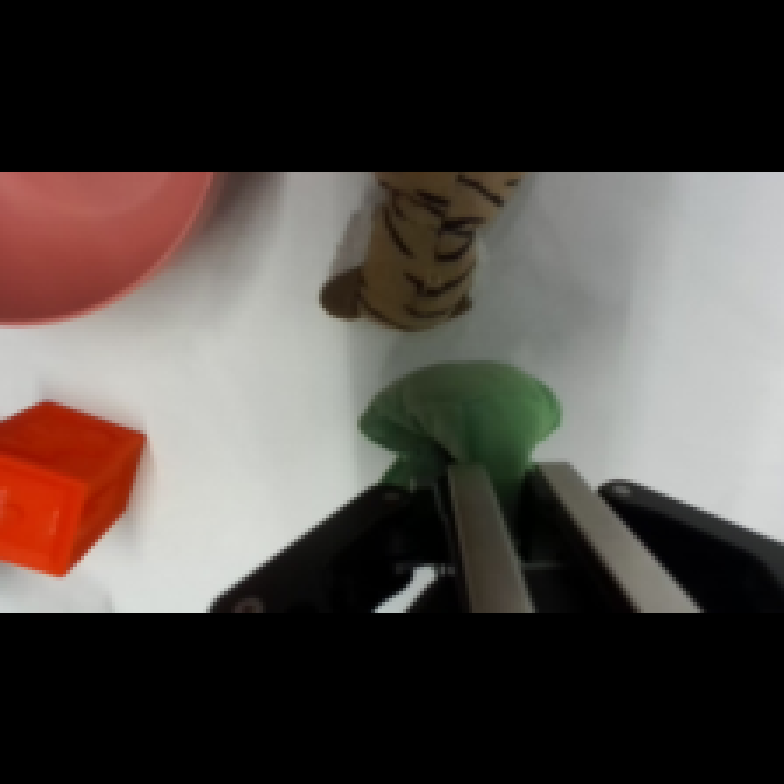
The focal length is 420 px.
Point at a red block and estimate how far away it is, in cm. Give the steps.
Pixel: (68, 477)
Opposite edges: (34, 570), (78, 415)
Size in the image = sqrt((78 - 34)**2 + (570 - 415)**2) = 161 px
Real size ~ 7.5 cm
Distance = focal length * real size / size in the image = 420 * 7.5 / 161 = 19.6 cm
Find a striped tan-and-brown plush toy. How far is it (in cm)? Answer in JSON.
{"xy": [418, 271], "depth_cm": 14.7}
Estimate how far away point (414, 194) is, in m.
0.140
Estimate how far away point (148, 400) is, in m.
0.224
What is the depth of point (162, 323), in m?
0.211
